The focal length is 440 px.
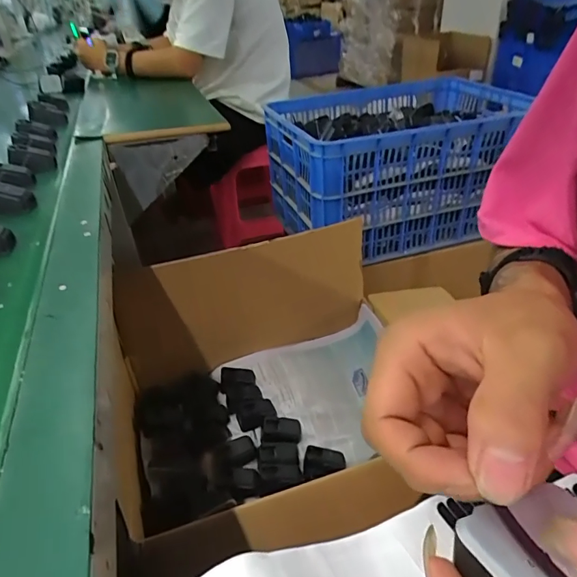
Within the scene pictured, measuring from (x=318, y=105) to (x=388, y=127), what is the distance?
0.214 meters

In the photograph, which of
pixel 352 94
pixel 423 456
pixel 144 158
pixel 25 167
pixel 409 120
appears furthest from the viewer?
pixel 352 94

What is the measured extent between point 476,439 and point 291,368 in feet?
2.420

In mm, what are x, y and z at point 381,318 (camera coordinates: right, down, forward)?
(187, 59, 885)

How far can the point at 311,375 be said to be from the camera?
2.853 ft

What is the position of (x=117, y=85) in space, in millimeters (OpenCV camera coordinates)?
(-575, -682, 1484)

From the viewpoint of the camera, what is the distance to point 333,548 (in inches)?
9.64

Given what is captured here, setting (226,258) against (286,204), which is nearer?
(226,258)

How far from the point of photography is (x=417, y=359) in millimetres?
179

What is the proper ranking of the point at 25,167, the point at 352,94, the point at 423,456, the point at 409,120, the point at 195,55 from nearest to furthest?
the point at 423,456
the point at 25,167
the point at 409,120
the point at 352,94
the point at 195,55

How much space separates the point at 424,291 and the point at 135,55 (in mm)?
1226

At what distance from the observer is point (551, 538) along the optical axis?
150 mm

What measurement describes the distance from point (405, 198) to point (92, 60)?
1.249m

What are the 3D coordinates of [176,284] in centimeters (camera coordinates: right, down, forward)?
(-19.7, -0.7, 77.3)

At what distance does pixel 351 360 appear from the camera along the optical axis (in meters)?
0.883

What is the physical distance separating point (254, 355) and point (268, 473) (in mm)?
269

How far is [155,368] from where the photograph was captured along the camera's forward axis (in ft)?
2.758

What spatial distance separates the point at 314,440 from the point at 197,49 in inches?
48.84

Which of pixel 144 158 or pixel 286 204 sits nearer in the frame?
pixel 144 158

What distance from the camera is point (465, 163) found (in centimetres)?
94.5

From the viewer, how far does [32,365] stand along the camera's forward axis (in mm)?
337

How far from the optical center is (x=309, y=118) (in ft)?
3.759
